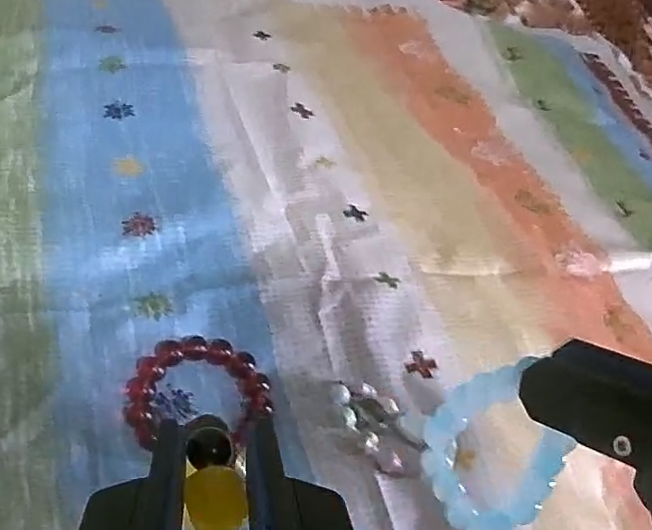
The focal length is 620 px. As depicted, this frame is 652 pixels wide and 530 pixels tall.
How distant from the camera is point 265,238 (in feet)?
1.206

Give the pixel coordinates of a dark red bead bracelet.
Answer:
[197, 387]

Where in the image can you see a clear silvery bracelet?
(367, 420)

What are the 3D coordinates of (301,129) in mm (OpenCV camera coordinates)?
(-17, -102, 455)

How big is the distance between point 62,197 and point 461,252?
0.863ft

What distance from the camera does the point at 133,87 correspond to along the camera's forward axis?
0.431 metres

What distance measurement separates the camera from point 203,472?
0.109m

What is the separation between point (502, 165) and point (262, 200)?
0.813 feet

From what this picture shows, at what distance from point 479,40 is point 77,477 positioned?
64.7 centimetres

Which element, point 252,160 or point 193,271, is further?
point 252,160

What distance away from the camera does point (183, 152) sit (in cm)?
40.1

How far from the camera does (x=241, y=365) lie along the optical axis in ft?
1.002

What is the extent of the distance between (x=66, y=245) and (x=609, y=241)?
0.438 meters

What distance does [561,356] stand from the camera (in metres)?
0.164

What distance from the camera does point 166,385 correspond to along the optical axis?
28.7cm

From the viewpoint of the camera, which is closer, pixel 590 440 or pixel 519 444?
pixel 590 440

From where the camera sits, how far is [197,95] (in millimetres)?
446

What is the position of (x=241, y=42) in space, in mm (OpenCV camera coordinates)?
(-70, -200, 521)

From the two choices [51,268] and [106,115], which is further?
[106,115]
